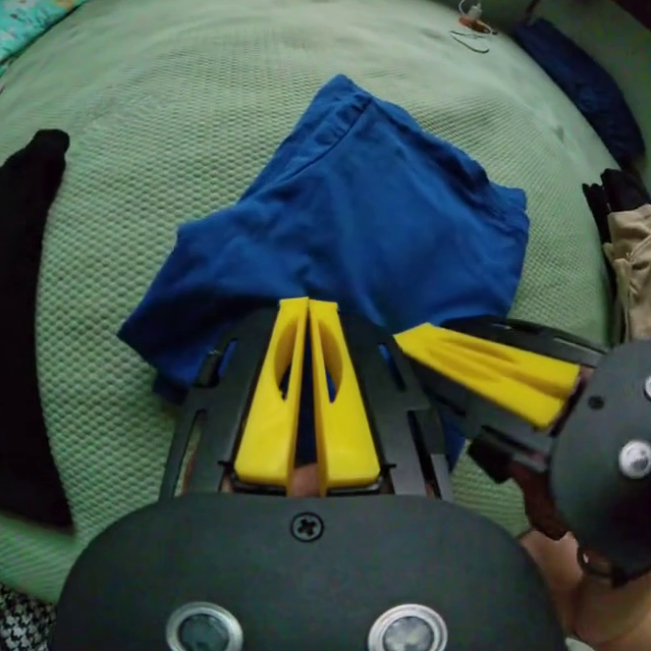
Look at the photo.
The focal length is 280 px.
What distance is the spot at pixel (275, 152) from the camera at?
About 20 centimeters
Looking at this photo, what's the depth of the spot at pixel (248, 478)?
About 6 centimeters
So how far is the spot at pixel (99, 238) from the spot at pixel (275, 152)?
About 15 centimeters
